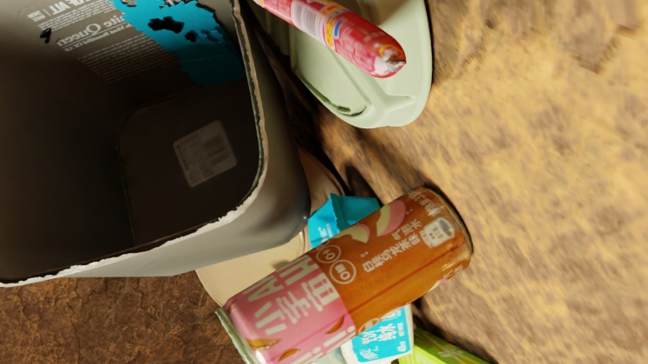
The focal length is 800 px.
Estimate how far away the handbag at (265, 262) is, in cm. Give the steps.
Edges: (327, 168), (214, 302)
Real span ≈ 16.2 cm
Apparent span = sqrt((327 - 214)^2 + (302 - 168)^2) = 175 px
Depth = focal length * real span / apparent span = 800 * 16.2 / 175 = 74.1 cm
